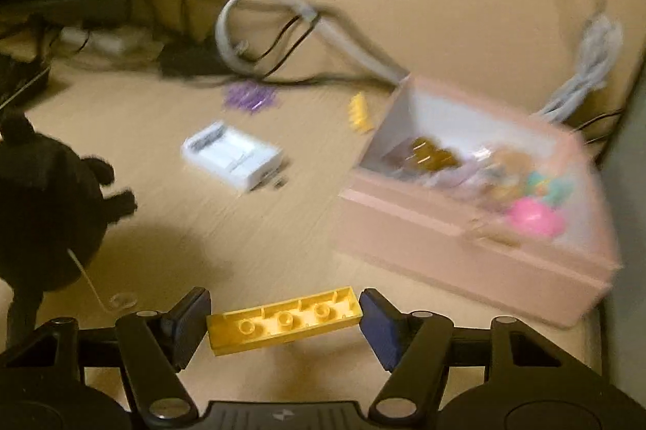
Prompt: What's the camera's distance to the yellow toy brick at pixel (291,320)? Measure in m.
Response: 0.130 metres.

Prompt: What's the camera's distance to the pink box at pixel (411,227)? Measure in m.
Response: 0.227 metres.

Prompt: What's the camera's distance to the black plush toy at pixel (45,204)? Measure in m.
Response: 0.129 metres.

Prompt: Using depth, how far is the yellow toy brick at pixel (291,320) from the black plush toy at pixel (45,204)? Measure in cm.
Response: Around 10.2 centimetres, point to point.

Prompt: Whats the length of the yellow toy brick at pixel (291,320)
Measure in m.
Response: My estimate is 0.053 metres.

